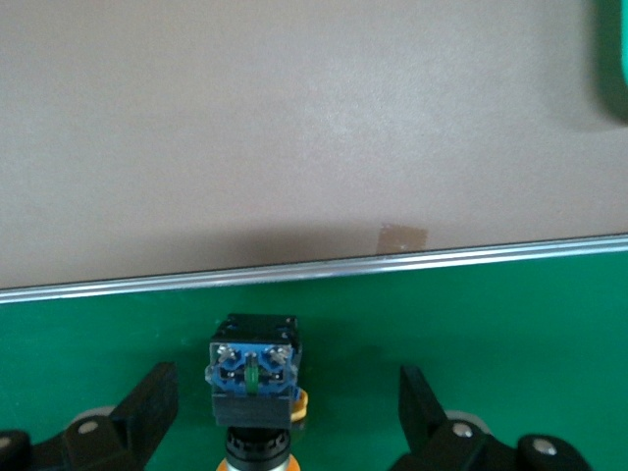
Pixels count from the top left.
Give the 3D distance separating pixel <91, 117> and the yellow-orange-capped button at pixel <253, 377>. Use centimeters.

20.3 centimeters

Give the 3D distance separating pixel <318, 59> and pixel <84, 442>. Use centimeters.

21.3 centimeters

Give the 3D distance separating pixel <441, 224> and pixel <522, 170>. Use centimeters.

5.7 centimeters

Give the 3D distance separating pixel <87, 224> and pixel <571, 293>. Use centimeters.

28.0 centimeters

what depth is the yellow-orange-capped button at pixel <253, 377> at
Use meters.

0.140 meters

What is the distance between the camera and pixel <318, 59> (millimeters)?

225 millimeters

